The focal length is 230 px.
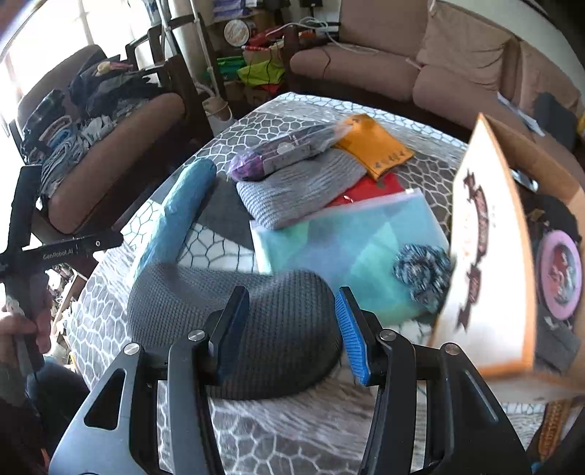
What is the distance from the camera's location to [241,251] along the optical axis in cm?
29.4

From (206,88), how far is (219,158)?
972mm

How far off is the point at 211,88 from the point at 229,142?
1.000 meters

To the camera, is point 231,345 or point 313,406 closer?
point 231,345

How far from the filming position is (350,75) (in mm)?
795

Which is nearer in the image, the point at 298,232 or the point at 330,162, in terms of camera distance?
the point at 298,232

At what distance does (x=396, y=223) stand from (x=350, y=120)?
0.683ft

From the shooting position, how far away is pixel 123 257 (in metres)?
0.311

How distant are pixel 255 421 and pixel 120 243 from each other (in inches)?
9.73

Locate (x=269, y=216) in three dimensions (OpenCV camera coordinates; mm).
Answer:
(-26, -22, 264)

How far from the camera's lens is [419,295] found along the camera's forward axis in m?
0.211

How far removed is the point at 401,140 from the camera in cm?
40.3

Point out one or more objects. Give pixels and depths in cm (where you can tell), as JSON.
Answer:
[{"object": "armchair", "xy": [109, 145], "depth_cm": 56.9}, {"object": "pink round tin", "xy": [561, 274]}, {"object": "teal zip pouch", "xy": [339, 251], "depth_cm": 26.3}, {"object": "cardboard box", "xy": [486, 263]}, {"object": "orange pouch", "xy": [372, 145], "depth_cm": 33.3}, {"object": "purple packet", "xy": [285, 154], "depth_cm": 29.6}]

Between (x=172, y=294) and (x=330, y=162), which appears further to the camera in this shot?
(x=330, y=162)

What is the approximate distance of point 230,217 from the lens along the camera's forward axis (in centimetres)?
32.7

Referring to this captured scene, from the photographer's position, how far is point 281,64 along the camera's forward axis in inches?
41.31

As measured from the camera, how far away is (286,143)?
0.293 meters

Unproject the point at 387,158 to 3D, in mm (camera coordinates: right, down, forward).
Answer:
(151, -122, 321)
